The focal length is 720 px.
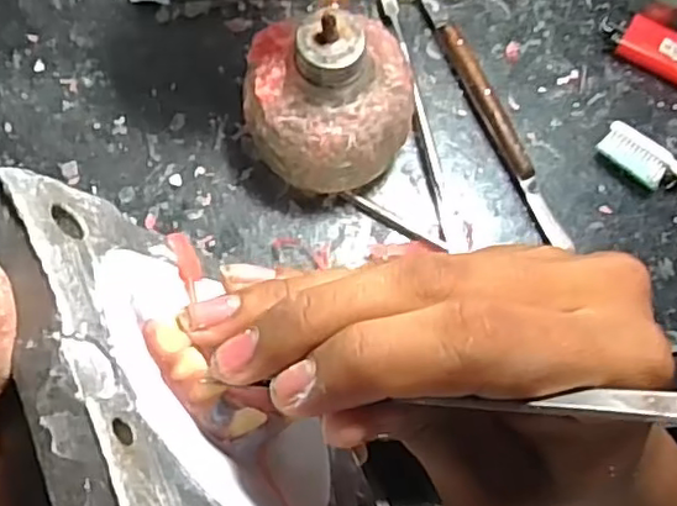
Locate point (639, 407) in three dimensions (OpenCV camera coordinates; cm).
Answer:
(6.5, 3.4, 15.3)

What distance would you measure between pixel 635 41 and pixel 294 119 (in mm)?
186

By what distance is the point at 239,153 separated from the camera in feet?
1.195

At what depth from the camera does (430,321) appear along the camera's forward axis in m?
0.156

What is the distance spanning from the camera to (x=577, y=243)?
1.180 ft

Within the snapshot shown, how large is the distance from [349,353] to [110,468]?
55mm

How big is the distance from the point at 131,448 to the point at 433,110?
0.877 feet

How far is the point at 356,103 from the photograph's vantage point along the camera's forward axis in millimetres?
315

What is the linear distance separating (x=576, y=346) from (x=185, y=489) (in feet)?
0.305

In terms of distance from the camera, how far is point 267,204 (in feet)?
1.174

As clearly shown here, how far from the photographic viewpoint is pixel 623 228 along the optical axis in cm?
36.2

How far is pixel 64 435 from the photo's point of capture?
0.152 meters

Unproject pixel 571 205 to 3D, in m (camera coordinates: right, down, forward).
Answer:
(0.116, -0.022, 0.364)

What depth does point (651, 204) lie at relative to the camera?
0.365 meters

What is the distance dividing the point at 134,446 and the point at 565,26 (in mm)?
328

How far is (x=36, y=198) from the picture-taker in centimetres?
17.7

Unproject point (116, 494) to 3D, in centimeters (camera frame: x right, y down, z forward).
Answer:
(-4.5, 4.9, 14.1)
